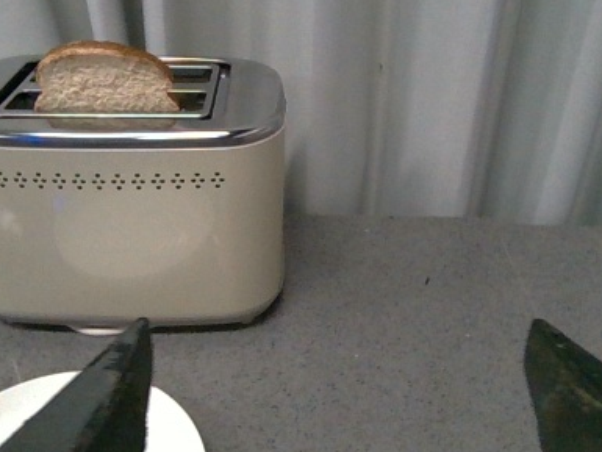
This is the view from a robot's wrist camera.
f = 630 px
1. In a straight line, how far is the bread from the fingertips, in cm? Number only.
37.0
